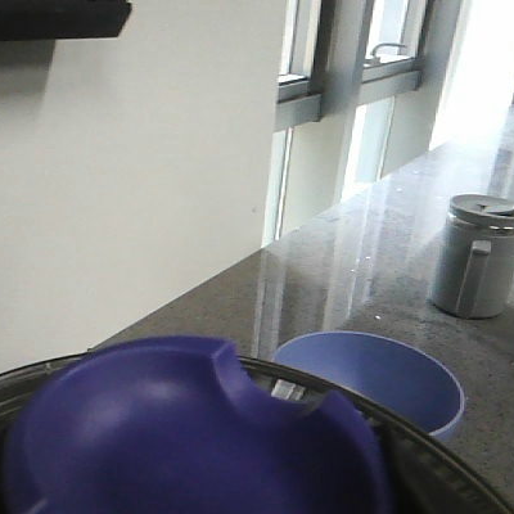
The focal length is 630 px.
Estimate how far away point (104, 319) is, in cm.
63.1
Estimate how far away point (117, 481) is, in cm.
10.5
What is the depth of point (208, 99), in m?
0.66
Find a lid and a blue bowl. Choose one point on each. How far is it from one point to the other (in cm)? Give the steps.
Lid: at (486, 211), depth ≈ 70.0 cm
Blue bowl: at (383, 369), depth ≈ 55.4 cm
Offset across the image ≈ 21.8 cm
Depth offset = 70.0 - 55.4 = 14.6 cm
Straight-line distance = √(offset across the image² + depth offset²) = √(21.8² + 14.6²) = 26.2 cm
